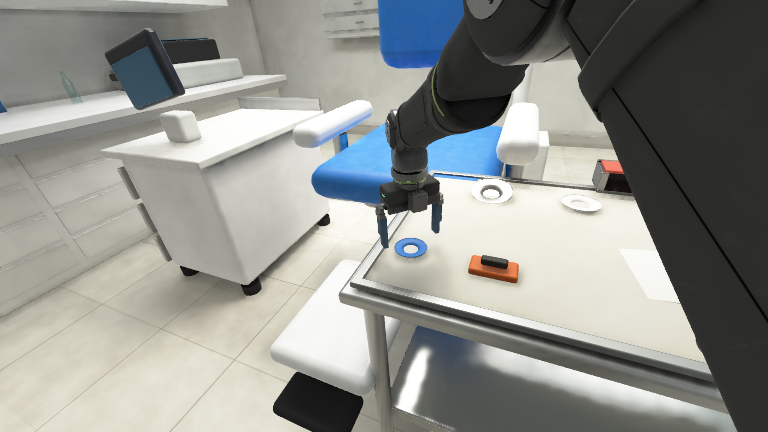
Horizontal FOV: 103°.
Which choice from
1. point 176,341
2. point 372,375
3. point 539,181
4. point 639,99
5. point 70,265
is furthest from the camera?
point 70,265

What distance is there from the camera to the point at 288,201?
1878 mm

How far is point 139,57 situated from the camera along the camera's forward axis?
128.1cm

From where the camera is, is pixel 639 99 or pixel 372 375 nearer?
pixel 639 99

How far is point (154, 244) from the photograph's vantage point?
7.415 feet

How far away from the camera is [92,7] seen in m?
2.518

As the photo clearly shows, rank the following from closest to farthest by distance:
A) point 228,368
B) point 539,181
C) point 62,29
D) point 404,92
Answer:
point 539,181
point 228,368
point 62,29
point 404,92

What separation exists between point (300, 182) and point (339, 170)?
0.914m

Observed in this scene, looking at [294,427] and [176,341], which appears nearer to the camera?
[294,427]

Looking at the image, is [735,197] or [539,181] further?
[539,181]

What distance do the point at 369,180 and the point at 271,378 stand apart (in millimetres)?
943

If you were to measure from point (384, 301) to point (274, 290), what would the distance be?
137.9cm

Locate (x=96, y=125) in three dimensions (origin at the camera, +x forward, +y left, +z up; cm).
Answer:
(188.6, 175.2, 55.2)

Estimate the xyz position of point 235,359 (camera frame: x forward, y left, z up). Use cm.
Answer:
(139.4, 66.9, -64.6)

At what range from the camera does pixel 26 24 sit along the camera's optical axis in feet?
7.802

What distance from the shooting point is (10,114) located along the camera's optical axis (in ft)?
6.785

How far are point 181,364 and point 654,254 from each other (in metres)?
1.743

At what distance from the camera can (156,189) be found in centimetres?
154.5

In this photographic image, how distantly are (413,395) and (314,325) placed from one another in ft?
1.094

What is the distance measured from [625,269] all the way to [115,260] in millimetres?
2764

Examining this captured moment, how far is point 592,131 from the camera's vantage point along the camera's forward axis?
11.060 ft

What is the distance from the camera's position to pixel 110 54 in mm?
1350

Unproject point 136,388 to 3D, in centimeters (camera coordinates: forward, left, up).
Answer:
(130.3, 104.2, -72.6)
